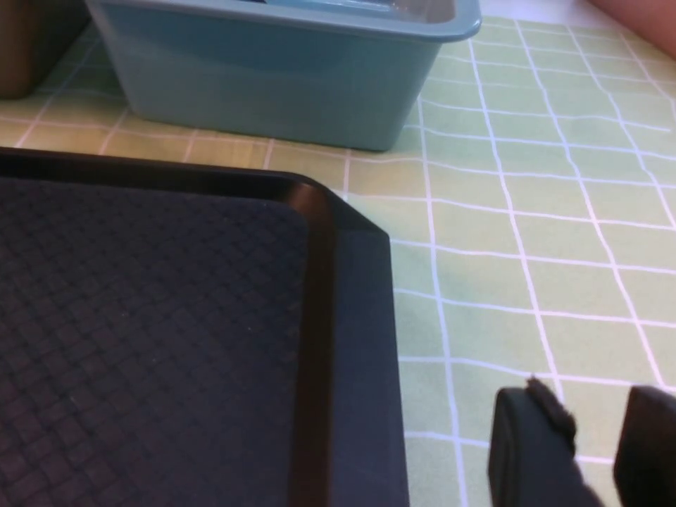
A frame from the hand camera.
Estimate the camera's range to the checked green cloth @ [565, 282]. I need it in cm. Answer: 32.0 cm.
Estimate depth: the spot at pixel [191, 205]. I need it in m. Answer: 0.337 m.
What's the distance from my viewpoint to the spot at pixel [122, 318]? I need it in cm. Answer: 27.5 cm.
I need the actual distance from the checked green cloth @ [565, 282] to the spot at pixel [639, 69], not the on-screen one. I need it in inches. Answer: 11.2 in.
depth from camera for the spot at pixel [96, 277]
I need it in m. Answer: 0.293 m.
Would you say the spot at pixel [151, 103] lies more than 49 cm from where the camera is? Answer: No.
